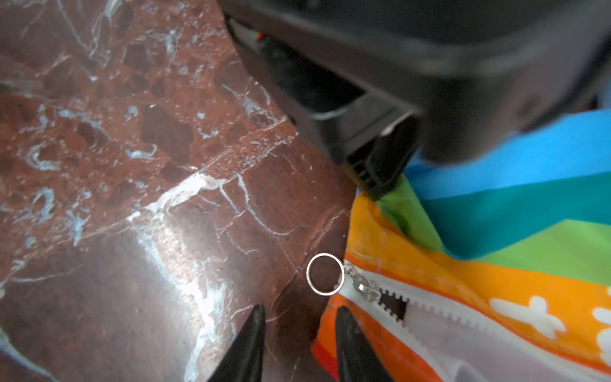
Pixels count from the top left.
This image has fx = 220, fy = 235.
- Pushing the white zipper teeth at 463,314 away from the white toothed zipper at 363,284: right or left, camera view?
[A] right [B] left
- [A] right
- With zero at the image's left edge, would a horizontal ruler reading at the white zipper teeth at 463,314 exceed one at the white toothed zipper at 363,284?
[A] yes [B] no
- [A] yes
